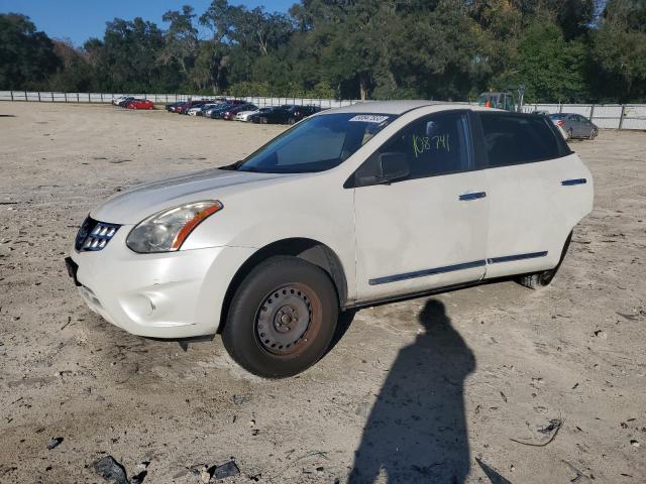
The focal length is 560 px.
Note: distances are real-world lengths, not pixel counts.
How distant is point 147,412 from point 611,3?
219 feet

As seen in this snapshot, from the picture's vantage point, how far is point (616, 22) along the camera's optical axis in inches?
2227

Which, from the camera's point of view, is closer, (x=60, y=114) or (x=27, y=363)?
(x=27, y=363)

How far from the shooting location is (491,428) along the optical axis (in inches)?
125

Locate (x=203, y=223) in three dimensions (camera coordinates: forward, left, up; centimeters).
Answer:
(335, 71, 11)

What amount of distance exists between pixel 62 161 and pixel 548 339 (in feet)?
46.2

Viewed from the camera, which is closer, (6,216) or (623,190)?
(6,216)

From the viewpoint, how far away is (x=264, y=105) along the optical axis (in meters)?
70.2

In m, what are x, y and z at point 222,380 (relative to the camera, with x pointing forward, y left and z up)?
(3.70, 0.66, -0.91)

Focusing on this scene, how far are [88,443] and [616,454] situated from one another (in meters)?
2.80

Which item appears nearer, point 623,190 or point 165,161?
point 623,190

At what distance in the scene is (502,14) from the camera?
6519 centimetres

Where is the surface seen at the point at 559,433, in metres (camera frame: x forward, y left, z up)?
(3.15, -1.32, -1.07)

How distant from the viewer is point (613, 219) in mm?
8961

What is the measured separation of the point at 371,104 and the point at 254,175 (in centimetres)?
145

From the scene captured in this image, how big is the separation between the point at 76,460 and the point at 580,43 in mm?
64815

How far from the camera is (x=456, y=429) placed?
317cm

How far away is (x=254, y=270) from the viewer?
3461 millimetres

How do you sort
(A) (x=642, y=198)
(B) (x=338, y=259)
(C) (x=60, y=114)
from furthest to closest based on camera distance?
(C) (x=60, y=114)
(A) (x=642, y=198)
(B) (x=338, y=259)

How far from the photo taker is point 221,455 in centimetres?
292

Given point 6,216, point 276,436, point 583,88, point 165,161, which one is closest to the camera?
point 276,436

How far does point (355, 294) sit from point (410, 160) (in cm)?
109

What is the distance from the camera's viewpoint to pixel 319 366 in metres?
3.93
